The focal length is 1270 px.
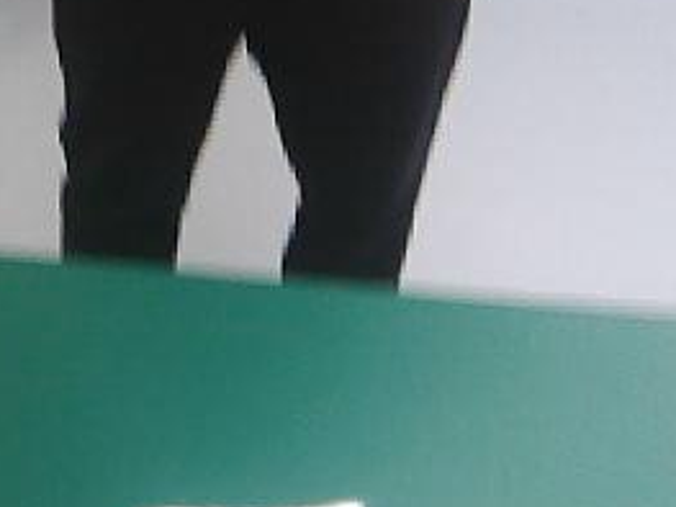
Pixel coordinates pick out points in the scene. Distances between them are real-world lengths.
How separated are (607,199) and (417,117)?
0.756 meters

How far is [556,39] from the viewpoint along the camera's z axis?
2.266 meters

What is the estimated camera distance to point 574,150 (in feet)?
6.647

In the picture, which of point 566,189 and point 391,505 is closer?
point 391,505

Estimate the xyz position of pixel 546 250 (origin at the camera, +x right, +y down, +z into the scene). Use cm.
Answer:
(29.1, -0.2, 184.8)

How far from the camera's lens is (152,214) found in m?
1.369

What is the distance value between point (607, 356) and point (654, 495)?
9.7 centimetres

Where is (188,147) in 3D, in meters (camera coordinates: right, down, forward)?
(-0.155, -0.110, 1.316)

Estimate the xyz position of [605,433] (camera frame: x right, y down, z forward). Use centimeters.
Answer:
(14.0, 9.6, 69.4)

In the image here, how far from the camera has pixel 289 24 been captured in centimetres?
115.6

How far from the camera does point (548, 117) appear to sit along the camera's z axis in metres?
2.094

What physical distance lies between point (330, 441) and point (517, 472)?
0.099 meters

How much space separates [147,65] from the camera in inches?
47.20

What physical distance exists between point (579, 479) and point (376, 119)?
615mm

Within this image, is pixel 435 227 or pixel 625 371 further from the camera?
pixel 435 227

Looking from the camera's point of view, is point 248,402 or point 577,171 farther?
point 577,171

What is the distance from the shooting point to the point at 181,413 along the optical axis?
0.709 metres

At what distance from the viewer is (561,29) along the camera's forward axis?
229.4 centimetres

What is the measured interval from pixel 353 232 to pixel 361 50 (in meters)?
0.240

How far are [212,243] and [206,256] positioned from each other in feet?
0.091

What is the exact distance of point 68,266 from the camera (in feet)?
2.630
